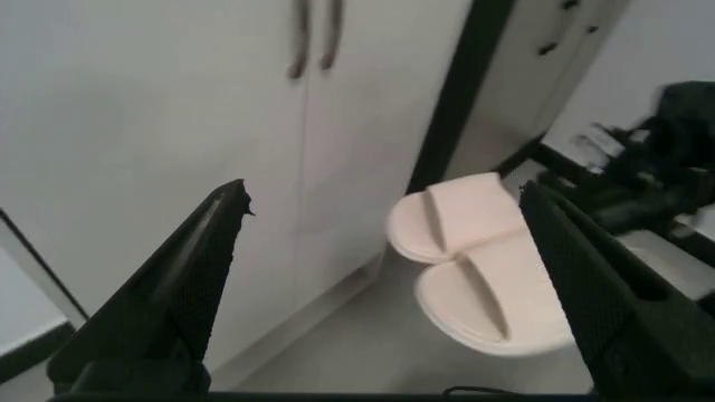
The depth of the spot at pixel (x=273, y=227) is 30.7 centimetres.
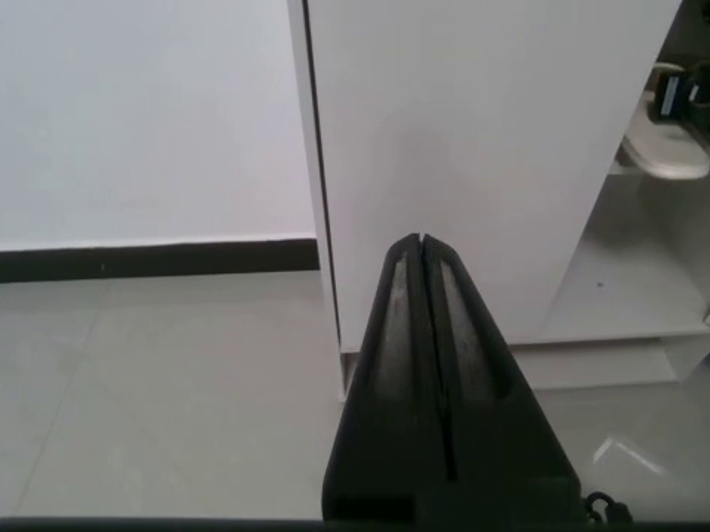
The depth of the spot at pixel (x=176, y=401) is 57.2 centimetres.
